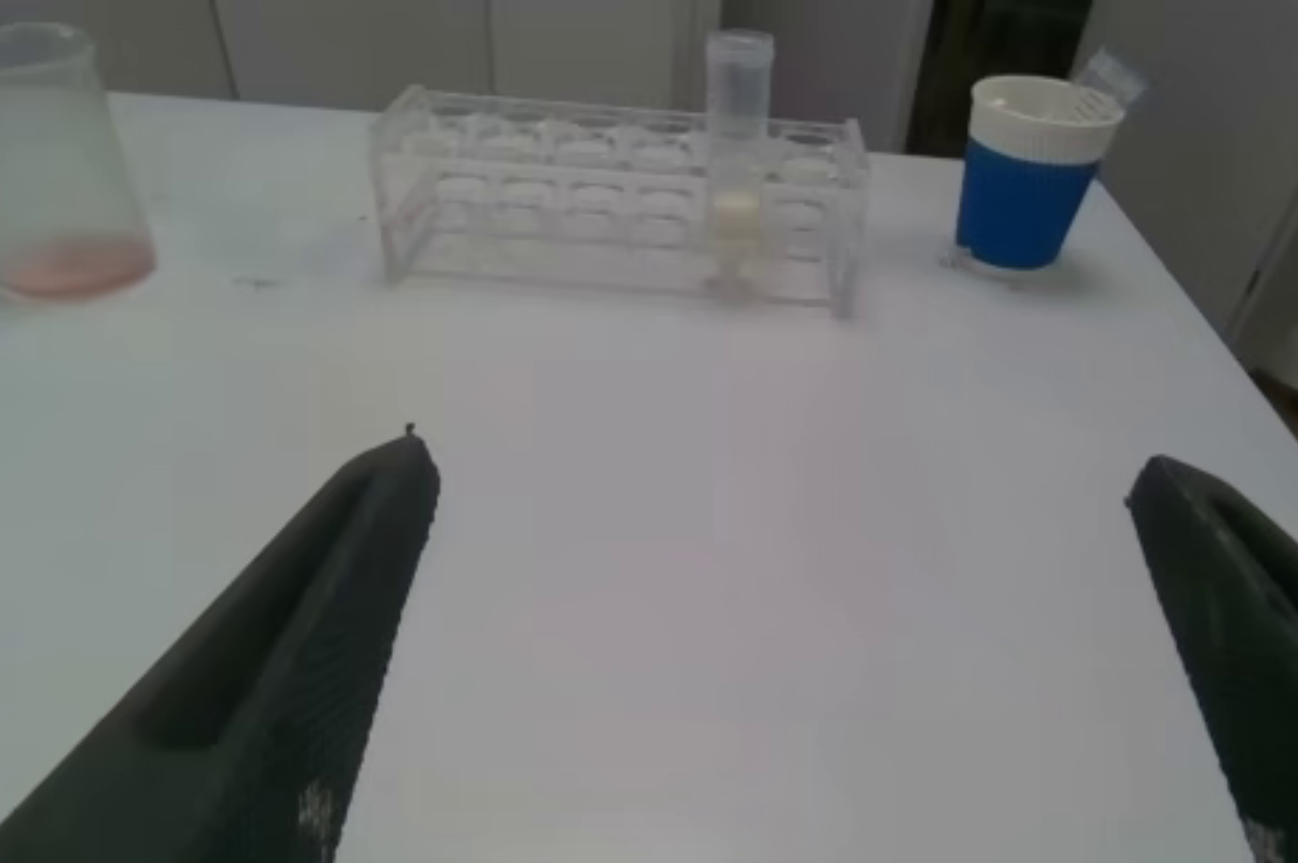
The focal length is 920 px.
The cup at [1042, 117] is roughly 6.3 centimeters across.
The span of the cup at [1042, 117] along its longest direction is 10.1 centimeters.
The distance between the lens and the cup at [1042, 117] is 48.8 centimeters.
